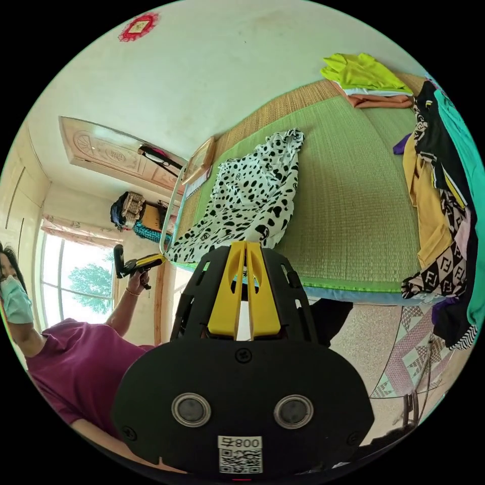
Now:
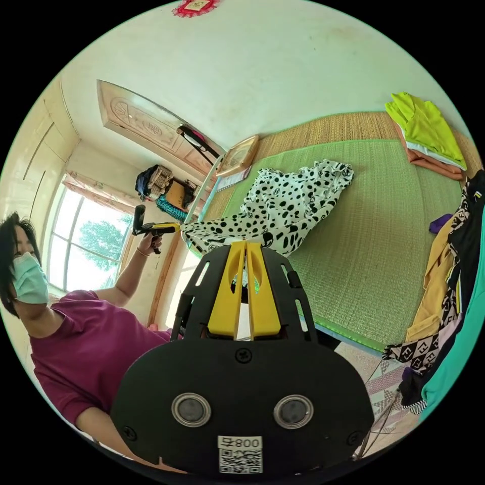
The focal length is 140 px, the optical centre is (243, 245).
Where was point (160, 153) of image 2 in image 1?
[127, 180]
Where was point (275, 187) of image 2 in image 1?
[236, 173]
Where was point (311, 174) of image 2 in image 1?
[265, 148]
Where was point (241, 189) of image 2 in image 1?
[207, 189]
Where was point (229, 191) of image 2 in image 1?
[196, 195]
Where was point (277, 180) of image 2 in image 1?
[236, 166]
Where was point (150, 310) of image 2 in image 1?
[154, 340]
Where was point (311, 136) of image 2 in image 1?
[260, 121]
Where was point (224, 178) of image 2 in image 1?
[190, 185]
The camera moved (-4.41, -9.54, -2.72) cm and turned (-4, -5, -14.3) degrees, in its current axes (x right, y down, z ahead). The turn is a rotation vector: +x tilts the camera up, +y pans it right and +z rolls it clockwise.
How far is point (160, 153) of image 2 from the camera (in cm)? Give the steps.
In image 1: (127, 180)
Lens distortion: too large to triangulate
Depth ~ 153.2 cm
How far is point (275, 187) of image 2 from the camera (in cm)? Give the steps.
In image 1: (236, 173)
Lens distortion: too large to triangulate
Depth ~ 58.5 cm
